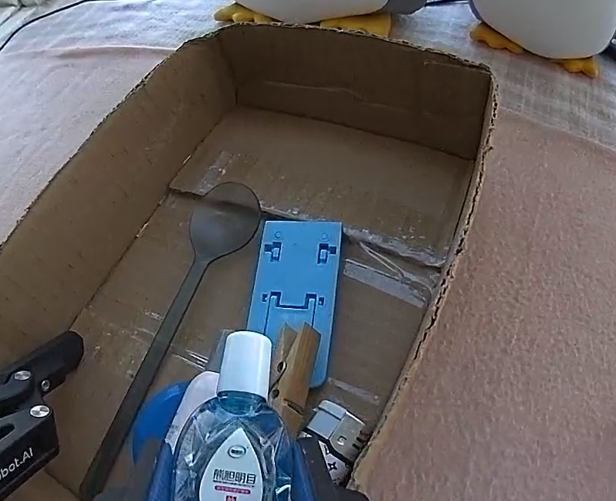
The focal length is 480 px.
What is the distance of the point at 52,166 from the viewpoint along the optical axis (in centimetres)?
30.2

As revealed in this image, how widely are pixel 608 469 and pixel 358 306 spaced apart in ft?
0.449

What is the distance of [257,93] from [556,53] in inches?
9.07

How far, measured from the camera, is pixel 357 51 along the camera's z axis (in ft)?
0.780

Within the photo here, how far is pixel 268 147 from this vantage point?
0.891 feet

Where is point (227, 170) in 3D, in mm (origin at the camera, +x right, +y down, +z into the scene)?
(-44, -46, 263)

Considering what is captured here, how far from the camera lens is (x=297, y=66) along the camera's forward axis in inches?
10.36

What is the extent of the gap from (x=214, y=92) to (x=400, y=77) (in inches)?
4.46

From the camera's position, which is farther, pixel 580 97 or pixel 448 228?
pixel 580 97

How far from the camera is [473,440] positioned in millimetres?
176

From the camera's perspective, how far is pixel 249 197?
0.249m

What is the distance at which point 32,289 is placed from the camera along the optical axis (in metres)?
0.194

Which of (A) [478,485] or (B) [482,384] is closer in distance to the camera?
(A) [478,485]

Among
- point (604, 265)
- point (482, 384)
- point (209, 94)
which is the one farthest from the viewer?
point (209, 94)

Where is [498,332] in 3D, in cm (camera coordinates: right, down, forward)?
(8.7, 3.4, 20.2)

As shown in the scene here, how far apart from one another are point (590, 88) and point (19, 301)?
1.304 ft

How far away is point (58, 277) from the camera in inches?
8.18

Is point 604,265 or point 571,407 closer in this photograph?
point 571,407

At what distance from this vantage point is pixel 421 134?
256 millimetres

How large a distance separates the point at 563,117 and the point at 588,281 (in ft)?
0.431

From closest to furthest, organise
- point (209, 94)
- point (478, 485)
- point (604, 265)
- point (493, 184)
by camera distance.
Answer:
point (478, 485), point (604, 265), point (493, 184), point (209, 94)

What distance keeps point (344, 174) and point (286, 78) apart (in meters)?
0.073

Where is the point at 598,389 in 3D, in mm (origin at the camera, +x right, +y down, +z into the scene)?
(135, 55, 182)
